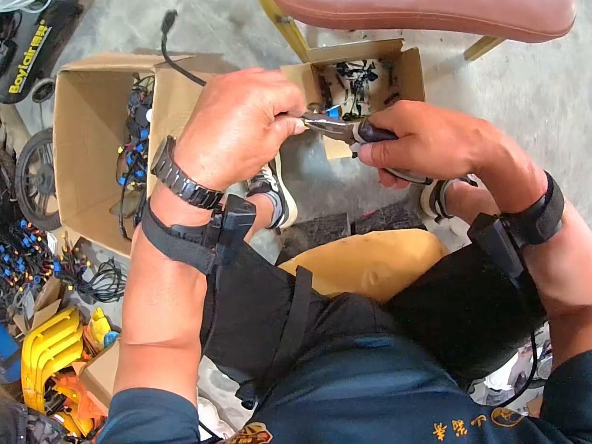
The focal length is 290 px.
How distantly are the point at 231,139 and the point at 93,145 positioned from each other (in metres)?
0.673

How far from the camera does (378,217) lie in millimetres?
698

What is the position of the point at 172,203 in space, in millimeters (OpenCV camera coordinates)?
(-100, -16, 223)

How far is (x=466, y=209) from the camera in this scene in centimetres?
52.7

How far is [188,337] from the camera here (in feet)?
0.929

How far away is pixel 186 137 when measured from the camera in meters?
0.211

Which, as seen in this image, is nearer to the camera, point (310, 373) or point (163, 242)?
point (163, 242)

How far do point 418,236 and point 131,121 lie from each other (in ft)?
2.674

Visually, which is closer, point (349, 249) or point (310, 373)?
point (310, 373)

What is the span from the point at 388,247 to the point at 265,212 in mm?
290

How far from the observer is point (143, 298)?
0.250 m

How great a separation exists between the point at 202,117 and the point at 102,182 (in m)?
0.669

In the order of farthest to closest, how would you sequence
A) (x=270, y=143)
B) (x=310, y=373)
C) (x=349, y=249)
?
(x=349, y=249)
(x=310, y=373)
(x=270, y=143)

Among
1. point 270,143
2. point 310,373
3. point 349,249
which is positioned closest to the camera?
point 270,143

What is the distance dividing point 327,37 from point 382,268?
0.543 meters

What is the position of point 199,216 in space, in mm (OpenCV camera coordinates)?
(-79, -5, 232)

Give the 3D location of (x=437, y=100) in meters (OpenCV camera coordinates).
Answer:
(0.353, -0.305, 0.627)

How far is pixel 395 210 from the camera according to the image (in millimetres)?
687

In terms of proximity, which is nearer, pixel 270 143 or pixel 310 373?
pixel 270 143

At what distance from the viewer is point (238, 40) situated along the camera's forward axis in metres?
0.633

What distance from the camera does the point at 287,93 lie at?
211 mm

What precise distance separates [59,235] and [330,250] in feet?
3.400

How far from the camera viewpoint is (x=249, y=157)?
0.714ft
